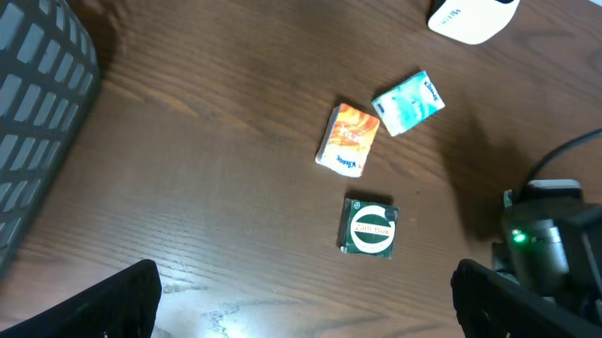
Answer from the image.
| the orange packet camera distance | 35.1 cm |
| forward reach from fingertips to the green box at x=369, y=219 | 22.5 cm |
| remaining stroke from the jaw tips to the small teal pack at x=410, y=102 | 29.6 cm |
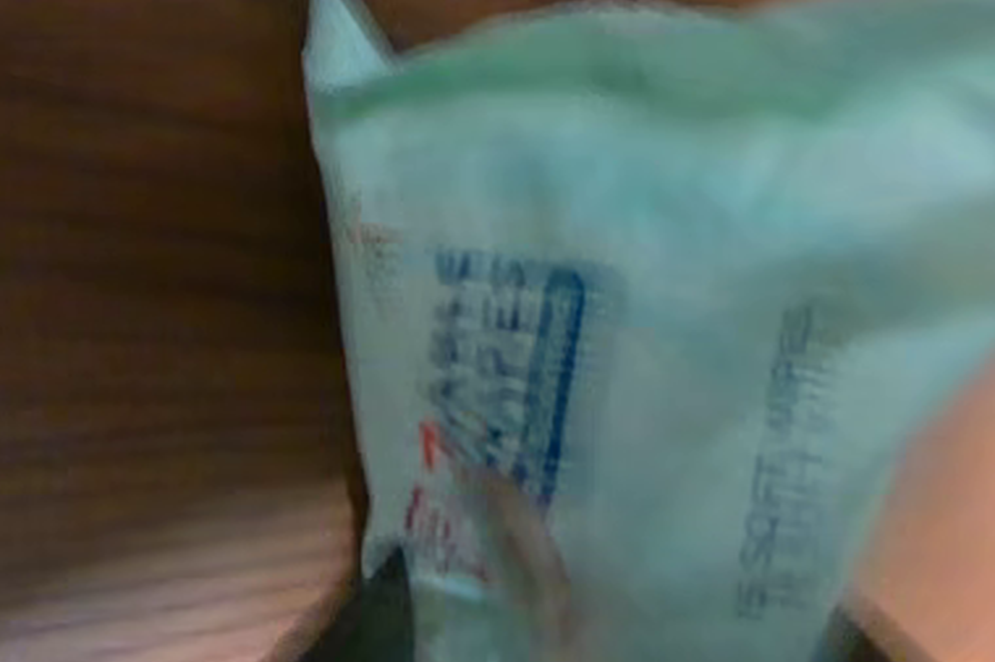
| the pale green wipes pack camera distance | 11.2 cm |
